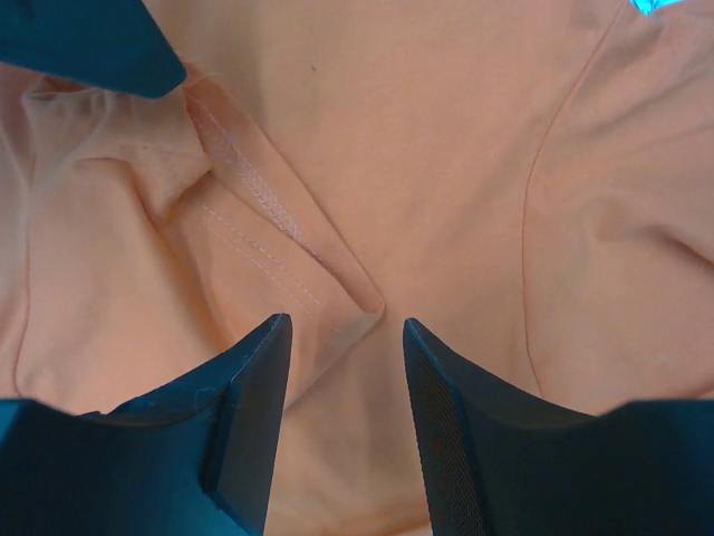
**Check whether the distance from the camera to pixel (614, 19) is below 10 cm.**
No

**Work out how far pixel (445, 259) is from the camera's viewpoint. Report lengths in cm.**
18.4 cm

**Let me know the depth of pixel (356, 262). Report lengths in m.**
0.187 m

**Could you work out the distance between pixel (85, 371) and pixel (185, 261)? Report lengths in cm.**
7.6 cm

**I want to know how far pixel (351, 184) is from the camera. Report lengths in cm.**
18.1 cm

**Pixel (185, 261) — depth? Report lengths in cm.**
19.2 cm

